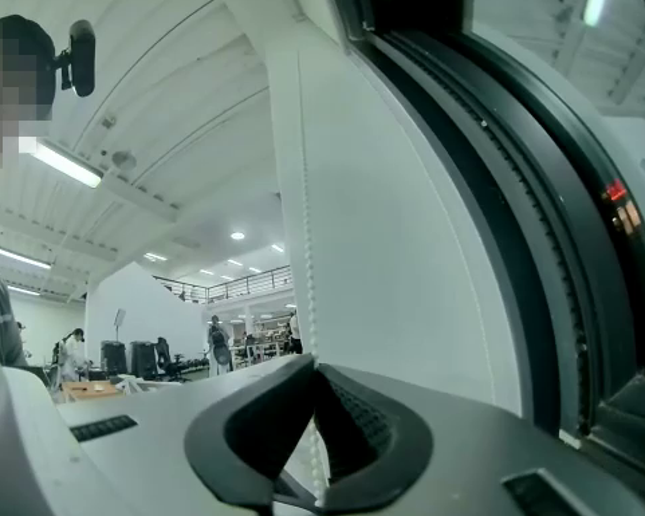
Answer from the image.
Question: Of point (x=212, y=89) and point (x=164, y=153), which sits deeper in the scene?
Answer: point (x=164, y=153)

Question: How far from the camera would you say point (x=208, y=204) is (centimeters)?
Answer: about 189.6 centimetres

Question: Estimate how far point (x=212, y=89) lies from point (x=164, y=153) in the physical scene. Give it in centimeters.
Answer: about 72.4 centimetres

